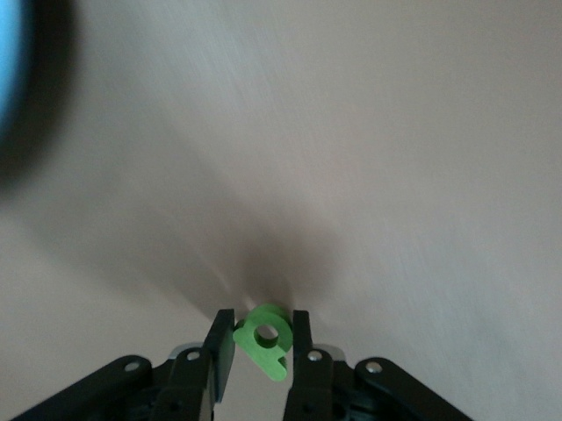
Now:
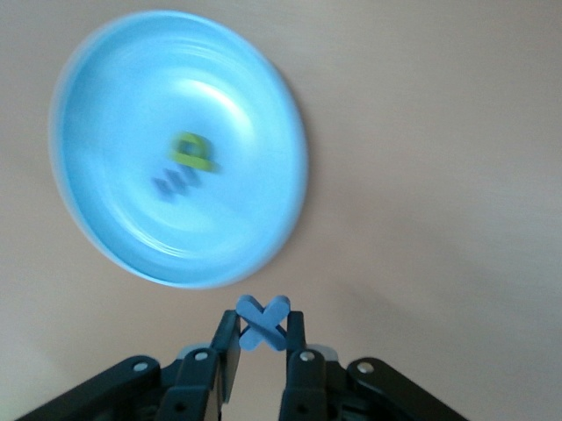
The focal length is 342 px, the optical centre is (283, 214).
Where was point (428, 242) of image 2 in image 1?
[223, 203]
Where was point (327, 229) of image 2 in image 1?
[74, 160]
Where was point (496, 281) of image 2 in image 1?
[310, 275]
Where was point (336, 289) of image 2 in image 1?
[81, 262]
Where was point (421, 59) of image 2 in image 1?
out of view
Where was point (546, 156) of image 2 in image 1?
[390, 99]
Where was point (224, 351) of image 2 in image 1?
on the gripper
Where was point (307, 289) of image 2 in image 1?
[36, 256]
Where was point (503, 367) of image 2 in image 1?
hidden
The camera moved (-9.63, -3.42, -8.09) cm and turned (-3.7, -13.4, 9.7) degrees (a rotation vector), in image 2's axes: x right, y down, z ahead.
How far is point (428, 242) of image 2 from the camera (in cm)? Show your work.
Same point in image 1: (223, 203)
Lens distortion: small
With the camera's turn undone = (223, 203) rotated by (3.7, 13.4, -9.7) degrees = (300, 185)
Parallax in x = 300 - 428 = -128 px
Pixels from centre = 300 - 283 = 17 px
Depth = (focal length · move right - pixels from centre · move ahead) / parallax = (342 · (-9.63) - 17 · (-8.09)) / (-128) = (-3293.46 - (-137.53)) / (-128) = -3155.93 / (-128) = 24.7 cm
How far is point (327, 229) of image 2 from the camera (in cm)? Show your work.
Same point in image 1: (74, 160)
Lens distortion: small
With the camera's turn undone = (74, 160) rotated by (3.7, 13.4, -9.7) degrees = (163, 170)
Parallax in x = 163 - 327 = -164 px
Pixels from centre = 163 - 283 = -120 px
Depth = (focal length · move right - pixels from centre · move ahead) / parallax = (342 · (-9.63) - (-120) · (-8.09)) / (-164) = (-3293.46 - 970.8) / (-164) = -4264.26 / (-164) = 26.0 cm
